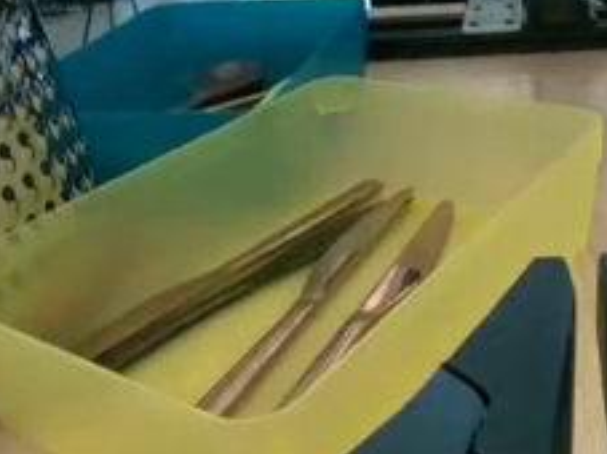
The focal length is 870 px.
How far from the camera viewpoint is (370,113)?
516mm

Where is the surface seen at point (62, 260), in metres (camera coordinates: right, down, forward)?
(-0.104, 0.013, 0.424)

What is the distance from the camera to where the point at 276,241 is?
0.479m

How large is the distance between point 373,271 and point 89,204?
5.43 inches

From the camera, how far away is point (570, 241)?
416 mm

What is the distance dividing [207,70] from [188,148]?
0.321 metres

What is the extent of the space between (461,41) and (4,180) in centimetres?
44.3

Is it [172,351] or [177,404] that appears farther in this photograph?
[172,351]

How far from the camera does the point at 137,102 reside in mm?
708

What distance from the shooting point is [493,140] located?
46.2 cm

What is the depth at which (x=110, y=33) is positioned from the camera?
2.262 feet

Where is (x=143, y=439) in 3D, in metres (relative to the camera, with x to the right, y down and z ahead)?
(-0.050, 0.068, 0.309)

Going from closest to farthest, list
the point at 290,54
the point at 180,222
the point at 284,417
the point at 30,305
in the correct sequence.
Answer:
the point at 284,417 → the point at 30,305 → the point at 180,222 → the point at 290,54

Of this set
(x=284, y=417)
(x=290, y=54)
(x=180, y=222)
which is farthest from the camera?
(x=290, y=54)

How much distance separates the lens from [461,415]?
6.7 centimetres

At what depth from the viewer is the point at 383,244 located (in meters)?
0.471

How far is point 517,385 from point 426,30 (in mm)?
741

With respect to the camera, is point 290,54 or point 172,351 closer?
point 172,351

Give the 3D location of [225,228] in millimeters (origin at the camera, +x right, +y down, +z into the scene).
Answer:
(-39, 0, 492)

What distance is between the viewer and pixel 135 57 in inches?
28.05

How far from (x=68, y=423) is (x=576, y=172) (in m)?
0.235

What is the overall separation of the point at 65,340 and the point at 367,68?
15.70 inches

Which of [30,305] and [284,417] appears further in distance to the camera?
[30,305]
